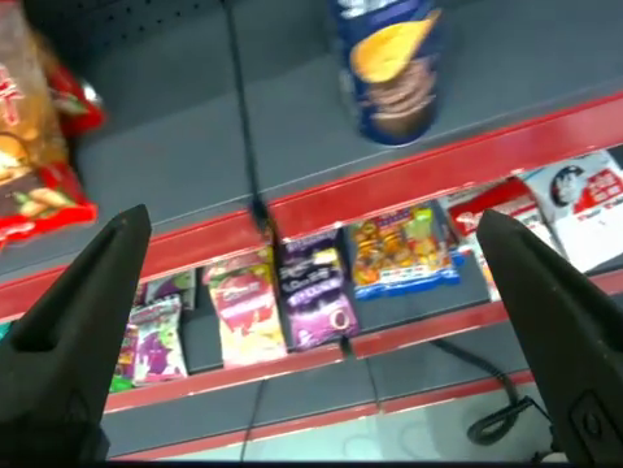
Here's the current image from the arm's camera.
> Find the real distance, not the image one, between the surface at (425, 217) and the surface at (113, 429). Answer in a sentence.
A string stretched from the surface at (425, 217) to the surface at (113, 429) would measure 978 mm.
> Find the real distance, not the image one, between the surface at (360, 241) and the surface at (192, 200). Answer in a sentence.
A string stretched from the surface at (360, 241) to the surface at (192, 200) would measure 409 mm.
> Find the real distance, not the image one, between the surface at (260, 241) and the surface at (184, 425). Answer in a sentence.
A string stretched from the surface at (260, 241) to the surface at (184, 425) would measure 904 mm.
> between the surface at (260, 241) and the surface at (425, 217) which is further from camera
Answer in a sentence.
Of the surface at (260, 241) and the surface at (425, 217), the more distant from the viewpoint is the surface at (425, 217).
> Does the surface at (360, 241) sit beyond the 2000 mm mark from the camera? (Y/N)
N
> Which one is more in the foreground, the surface at (184, 425) or the surface at (192, 200)? Answer in a sentence.
For the surface at (184, 425) versus the surface at (192, 200), closer to the camera is the surface at (192, 200).
> hey which is further back, the surface at (174, 372) or the surface at (113, 429)
Answer in a sentence.
Of the two, the surface at (174, 372) and the surface at (113, 429), the farther is the surface at (113, 429).
